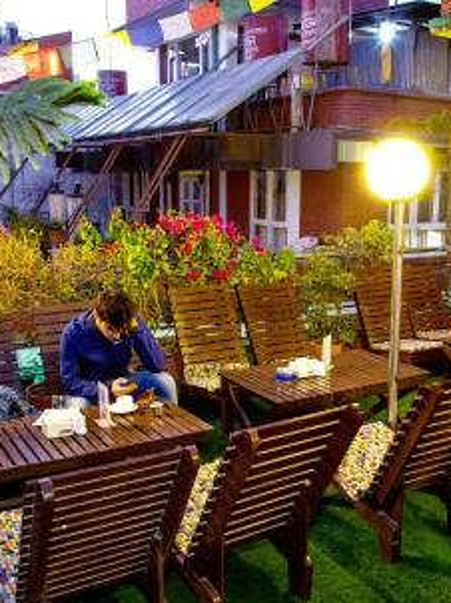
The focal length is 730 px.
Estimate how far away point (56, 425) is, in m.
4.027
